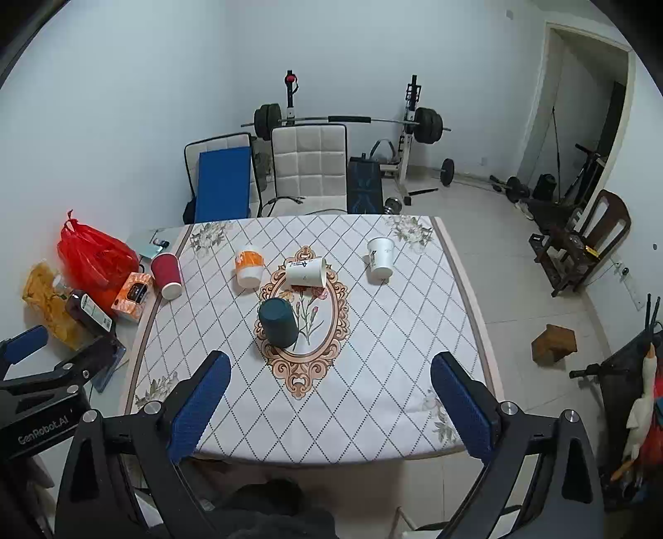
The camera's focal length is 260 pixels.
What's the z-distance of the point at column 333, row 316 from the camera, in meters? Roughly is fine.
0.58 meters
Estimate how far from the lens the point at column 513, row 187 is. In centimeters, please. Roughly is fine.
213 centimeters
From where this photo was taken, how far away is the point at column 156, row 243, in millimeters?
747 millimeters
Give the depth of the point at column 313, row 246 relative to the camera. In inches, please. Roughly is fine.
28 inches
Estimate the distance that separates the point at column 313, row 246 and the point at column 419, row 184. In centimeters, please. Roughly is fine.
203 centimeters
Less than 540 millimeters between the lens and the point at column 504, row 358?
no
